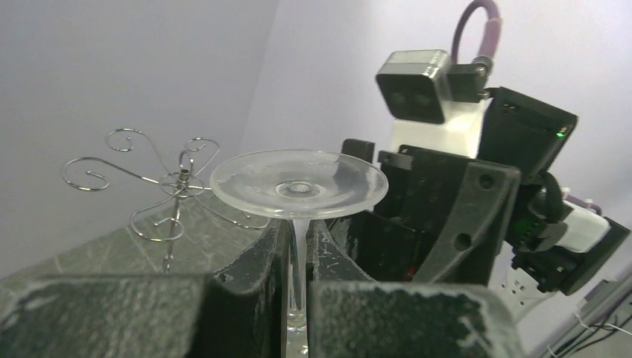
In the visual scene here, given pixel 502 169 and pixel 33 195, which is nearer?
pixel 502 169

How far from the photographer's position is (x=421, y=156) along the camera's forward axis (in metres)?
0.20

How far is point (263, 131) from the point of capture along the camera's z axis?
3.203 ft

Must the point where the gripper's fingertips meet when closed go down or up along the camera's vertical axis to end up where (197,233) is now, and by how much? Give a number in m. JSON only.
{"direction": "down", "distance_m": 0.115}

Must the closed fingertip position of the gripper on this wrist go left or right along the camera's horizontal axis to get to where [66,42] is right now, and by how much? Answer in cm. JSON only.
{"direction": "left", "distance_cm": 36.3}

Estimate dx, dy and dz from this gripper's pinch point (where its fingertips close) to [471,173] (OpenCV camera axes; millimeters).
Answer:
(87, -21, 17)

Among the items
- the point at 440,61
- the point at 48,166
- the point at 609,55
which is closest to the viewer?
the point at 440,61

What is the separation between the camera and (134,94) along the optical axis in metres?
0.61

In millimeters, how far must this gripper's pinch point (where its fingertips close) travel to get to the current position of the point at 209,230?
753

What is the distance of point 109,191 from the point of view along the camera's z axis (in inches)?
26.48

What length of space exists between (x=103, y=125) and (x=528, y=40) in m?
0.85

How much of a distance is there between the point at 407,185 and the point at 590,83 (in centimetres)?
66.0

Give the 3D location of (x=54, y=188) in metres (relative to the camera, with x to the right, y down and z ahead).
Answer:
(-0.463, 0.013, 0.565)

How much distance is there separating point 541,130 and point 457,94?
72 mm

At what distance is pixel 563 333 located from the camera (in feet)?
2.58

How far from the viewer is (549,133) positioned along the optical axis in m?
0.21

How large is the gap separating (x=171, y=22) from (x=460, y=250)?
657 millimetres

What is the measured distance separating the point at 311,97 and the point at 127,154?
470 millimetres

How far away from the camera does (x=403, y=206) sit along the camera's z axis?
8.10 inches

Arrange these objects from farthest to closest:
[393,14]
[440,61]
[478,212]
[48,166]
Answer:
[393,14] > [48,166] > [440,61] > [478,212]

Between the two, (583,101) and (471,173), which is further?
(583,101)

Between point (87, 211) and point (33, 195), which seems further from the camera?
point (87, 211)

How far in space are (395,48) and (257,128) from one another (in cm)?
45.6

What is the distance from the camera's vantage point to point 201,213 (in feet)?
2.92

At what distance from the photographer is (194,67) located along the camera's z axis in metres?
0.71

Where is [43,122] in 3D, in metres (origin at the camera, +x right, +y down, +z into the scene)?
(-0.425, -0.091, 0.498)

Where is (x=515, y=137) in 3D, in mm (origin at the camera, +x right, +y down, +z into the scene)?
(139, -30, 222)
